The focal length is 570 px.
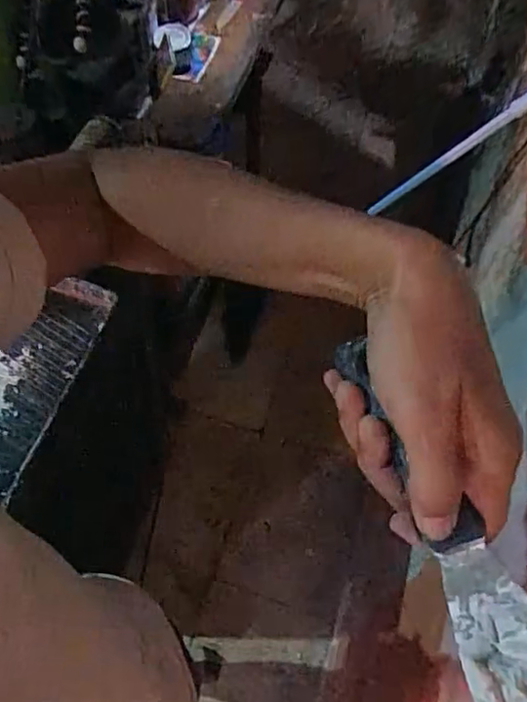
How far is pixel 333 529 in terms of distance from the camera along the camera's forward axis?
150.7 cm

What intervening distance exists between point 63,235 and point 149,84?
71.7 centimetres

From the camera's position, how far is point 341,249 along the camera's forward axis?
0.277 m

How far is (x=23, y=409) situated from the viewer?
65.8cm

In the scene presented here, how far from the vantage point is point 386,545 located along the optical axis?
1.468m

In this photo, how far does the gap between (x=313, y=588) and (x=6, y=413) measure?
1.029 meters

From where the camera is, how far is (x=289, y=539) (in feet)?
4.913

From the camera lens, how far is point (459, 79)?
2.343 m

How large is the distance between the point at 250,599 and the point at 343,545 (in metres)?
0.279

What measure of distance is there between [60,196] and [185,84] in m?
0.877

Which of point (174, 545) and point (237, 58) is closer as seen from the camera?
point (237, 58)

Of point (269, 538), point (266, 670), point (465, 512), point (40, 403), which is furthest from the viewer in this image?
point (269, 538)

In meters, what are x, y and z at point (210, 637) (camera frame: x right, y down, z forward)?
(-0.128, 0.694, 1.309)

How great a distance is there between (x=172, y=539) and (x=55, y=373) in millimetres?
980

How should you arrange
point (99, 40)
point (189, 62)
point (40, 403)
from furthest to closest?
point (189, 62) → point (99, 40) → point (40, 403)

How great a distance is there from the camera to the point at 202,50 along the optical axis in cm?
112.1

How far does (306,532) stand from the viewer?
1.508 metres

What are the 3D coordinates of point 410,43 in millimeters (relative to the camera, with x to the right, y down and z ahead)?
(560, -1201, 2532)

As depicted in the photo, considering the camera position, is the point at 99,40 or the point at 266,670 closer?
the point at 99,40

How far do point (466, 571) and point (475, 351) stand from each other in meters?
0.093

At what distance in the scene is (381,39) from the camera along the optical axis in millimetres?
2555

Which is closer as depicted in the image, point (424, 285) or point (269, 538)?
point (424, 285)

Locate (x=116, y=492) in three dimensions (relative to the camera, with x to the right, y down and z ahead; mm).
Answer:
(-432, 421, 1604)
